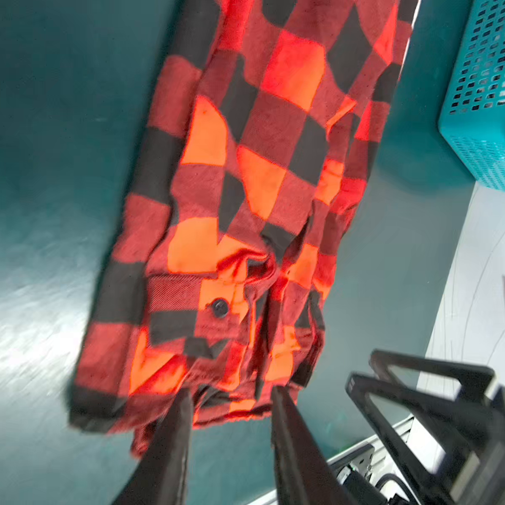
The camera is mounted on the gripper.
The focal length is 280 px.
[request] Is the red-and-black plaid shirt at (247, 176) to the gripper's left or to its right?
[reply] right
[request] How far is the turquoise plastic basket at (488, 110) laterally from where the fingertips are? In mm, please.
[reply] 315 right
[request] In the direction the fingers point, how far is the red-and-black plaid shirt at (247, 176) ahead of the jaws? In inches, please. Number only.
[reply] 5.6
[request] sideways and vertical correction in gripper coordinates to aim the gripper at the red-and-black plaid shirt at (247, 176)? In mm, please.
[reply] 13 right and 39 up
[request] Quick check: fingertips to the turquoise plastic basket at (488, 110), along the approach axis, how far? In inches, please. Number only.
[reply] 12.2
